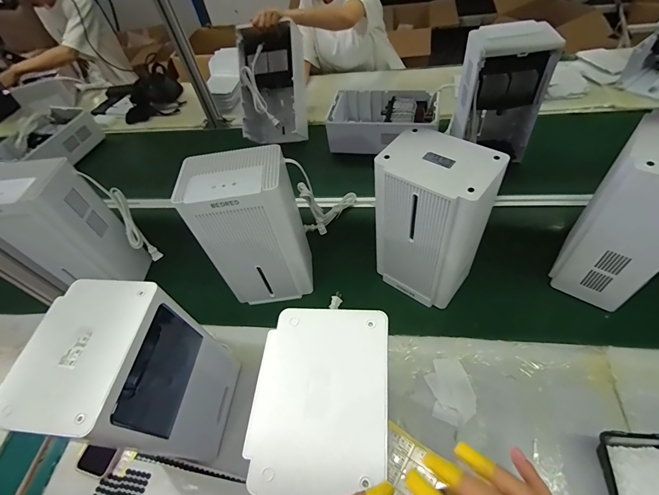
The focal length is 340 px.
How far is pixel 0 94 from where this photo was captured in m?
1.624

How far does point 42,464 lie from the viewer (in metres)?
0.685

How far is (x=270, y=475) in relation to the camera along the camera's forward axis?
32.0 centimetres

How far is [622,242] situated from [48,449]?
1.192 m

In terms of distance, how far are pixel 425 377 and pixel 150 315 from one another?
0.519m

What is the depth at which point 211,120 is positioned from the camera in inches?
54.40

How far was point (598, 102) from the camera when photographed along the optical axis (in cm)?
113.6

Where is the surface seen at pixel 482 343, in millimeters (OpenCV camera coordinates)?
(327, 204, 704)

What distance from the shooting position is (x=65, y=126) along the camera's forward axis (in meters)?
1.315

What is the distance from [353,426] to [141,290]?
0.338 meters

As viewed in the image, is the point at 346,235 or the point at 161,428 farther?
the point at 346,235

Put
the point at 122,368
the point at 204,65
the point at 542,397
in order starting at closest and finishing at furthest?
the point at 122,368
the point at 542,397
the point at 204,65

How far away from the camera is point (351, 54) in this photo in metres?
1.482

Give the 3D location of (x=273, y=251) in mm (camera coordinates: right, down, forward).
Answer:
(-116, 10, 715)

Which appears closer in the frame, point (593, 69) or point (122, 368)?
point (122, 368)

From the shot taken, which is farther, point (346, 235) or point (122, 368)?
point (346, 235)

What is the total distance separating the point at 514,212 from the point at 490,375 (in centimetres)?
47.7

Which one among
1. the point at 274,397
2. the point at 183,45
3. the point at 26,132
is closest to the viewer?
the point at 274,397

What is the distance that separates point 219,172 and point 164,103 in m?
1.160

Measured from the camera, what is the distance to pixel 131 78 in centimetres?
181.5

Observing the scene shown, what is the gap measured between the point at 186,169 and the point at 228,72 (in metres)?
1.042

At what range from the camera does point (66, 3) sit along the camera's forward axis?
63.84 inches

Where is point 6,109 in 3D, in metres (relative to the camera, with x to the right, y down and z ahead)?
(-1.546, -0.659, 1.691)
